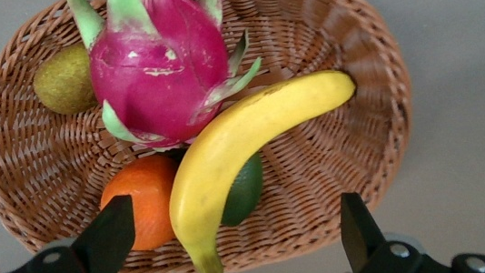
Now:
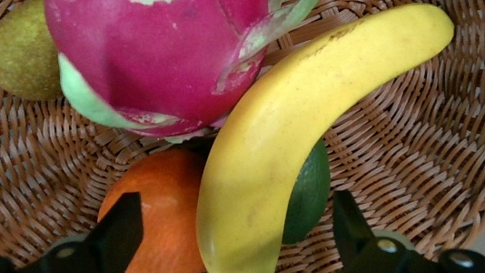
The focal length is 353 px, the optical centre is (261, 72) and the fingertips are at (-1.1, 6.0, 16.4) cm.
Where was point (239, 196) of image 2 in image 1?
[197, 187]
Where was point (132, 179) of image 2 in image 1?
[127, 174]
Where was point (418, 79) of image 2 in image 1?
[332, 119]
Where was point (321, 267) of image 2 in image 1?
[251, 243]
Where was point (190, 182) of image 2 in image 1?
[167, 178]
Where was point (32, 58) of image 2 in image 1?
[69, 88]
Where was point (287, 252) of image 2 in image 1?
[229, 233]
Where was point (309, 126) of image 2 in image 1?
[244, 148]
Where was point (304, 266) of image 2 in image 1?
[240, 242]
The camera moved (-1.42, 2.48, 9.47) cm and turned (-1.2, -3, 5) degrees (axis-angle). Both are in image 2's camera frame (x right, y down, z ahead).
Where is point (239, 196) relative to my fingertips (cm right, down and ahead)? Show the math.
Match in image 1: (197, 187)
Lens distortion: small, but the shift is too small to rely on once the turn is undone
Estimated depth: about 13.4 cm
Right of the camera = (x - centre x) * depth / focal length = (239 - 261) * 13.4 / 353 = -0.8 cm
Down from the camera = (y - centre y) * depth / focal length = (196 - 72) * 13.4 / 353 = 4.7 cm
Offset = (right, down, depth) - fingertips = (-0.8, 4.7, 13.4) - (-1.1, 6.0, 16.4) = (0.3, -1.3, -3.0) cm
Is that point where the fingertips would close? maybe
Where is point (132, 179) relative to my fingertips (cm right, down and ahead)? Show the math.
Match in image 1: (127, 174)
Lens distortion: small
Corrected for the turn = (127, 174) rotated by (1.2, 3, -5) degrees = (157, 175)
Parallax in x = 157 - 132 = 25 px
Pixels from centre = 157 - 261 = -104 px
Depth = (focal length * move right - pixels from centre * move ahead) / parallax = (353 * (-1.42) - (-104) * 9.47) / 25 = (-501.26 - (-984.88)) / 25 = 483.62 / 25 = 19.3 cm
Right of the camera = (x - centre x) * depth / focal length = (132 - 261) * 19.3 / 353 = -7.1 cm
Down from the camera = (y - centre y) * depth / focal length = (179 - 72) * 19.3 / 353 = 5.9 cm
Offset = (right, down, depth) - fingertips = (-7.1, 5.9, 19.3) - (-1.1, 6.0, 16.4) = (-6.0, -0.1, 2.9) cm
Is that point where the fingertips would close? no
